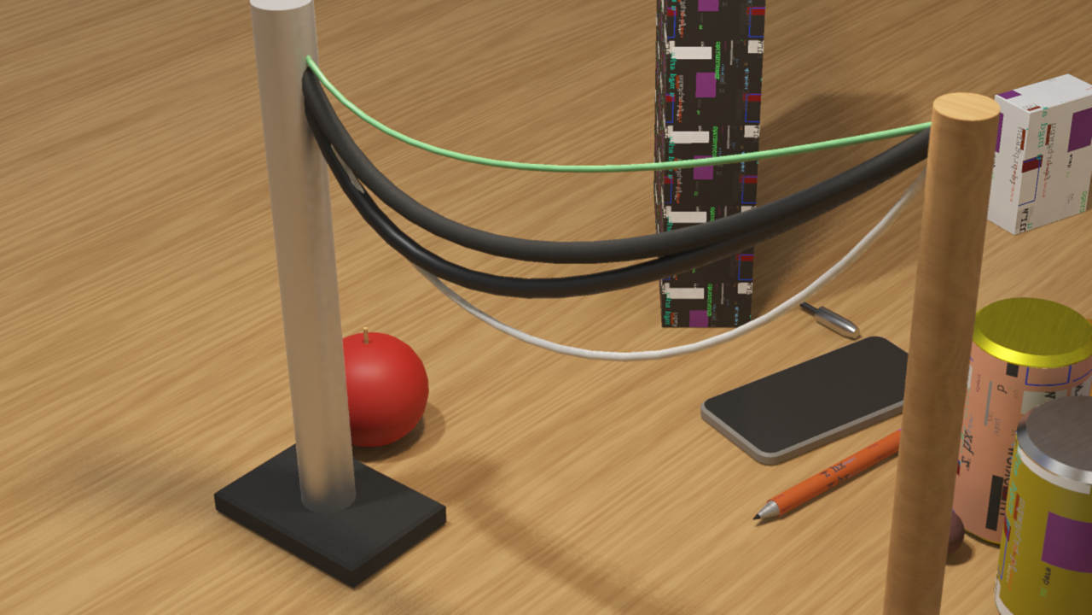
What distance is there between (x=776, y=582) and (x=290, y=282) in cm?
29.9

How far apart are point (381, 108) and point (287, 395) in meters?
0.419

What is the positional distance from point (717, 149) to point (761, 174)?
0.259 m

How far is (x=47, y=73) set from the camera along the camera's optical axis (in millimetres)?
1566

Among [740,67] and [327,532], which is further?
[740,67]

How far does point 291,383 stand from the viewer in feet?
3.190

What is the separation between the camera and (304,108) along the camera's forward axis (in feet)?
2.907

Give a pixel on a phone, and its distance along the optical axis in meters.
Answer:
(812, 401), 1.106 meters

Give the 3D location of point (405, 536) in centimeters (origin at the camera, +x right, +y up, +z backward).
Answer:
(-7.5, -12.3, -99.4)

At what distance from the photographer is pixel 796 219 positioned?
71.5 cm

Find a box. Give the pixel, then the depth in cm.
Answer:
[1042, 154], 127.0 cm

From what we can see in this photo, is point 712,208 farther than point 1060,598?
Yes

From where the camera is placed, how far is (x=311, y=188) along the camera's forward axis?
2.979 feet

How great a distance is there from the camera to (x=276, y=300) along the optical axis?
4.049 feet

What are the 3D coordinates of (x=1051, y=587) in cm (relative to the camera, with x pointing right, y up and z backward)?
(24.7, -13.7, -90.4)

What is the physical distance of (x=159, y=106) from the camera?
150.4 centimetres

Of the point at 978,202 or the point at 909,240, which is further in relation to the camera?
the point at 909,240

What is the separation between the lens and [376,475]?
103.7 centimetres

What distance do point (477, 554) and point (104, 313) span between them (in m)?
0.364
